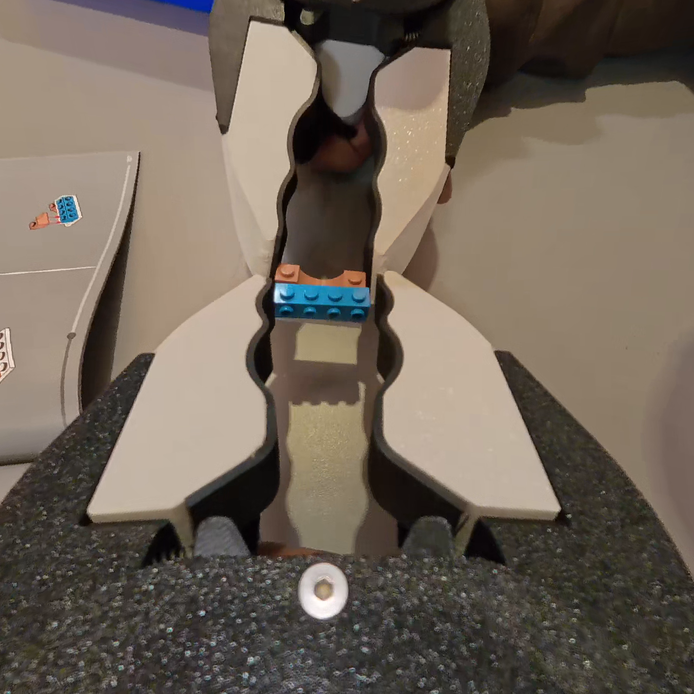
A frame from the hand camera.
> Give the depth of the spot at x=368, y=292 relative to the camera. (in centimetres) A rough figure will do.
14
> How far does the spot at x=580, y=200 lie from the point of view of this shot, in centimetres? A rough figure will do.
25
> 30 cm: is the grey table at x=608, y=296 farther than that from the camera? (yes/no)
No
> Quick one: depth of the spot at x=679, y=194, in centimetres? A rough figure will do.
25
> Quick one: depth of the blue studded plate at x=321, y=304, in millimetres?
137
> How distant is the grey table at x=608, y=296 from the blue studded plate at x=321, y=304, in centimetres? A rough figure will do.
17
